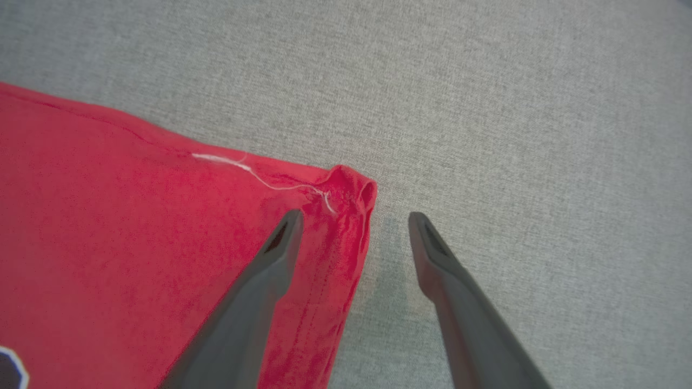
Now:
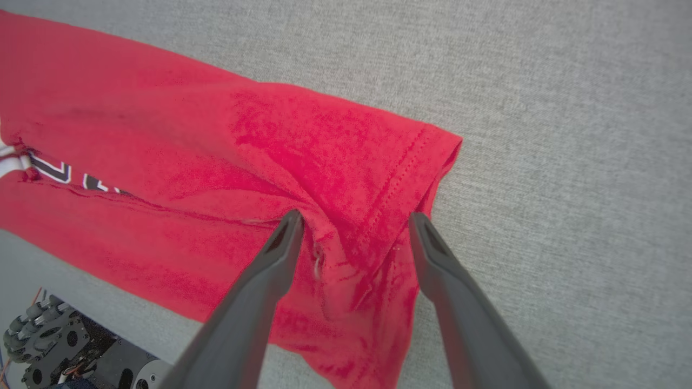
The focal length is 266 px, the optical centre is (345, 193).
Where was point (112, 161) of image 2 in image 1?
out of view
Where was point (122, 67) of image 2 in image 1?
out of view
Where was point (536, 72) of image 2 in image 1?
[390, 334]
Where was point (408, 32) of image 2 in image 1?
hidden
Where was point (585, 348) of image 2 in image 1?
out of view
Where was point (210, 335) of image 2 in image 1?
on the gripper
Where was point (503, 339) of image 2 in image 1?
on the gripper
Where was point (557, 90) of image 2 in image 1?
[407, 352]
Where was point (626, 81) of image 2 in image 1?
hidden
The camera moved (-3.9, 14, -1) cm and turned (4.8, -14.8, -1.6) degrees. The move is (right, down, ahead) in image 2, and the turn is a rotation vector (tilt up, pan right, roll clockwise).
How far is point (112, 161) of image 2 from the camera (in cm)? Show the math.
In image 1: out of view, so can't triangulate
Depth by eye ≈ 16.2 cm
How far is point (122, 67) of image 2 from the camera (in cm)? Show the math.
In image 1: out of view, so can't triangulate
Depth by eye ≈ 16.6 cm
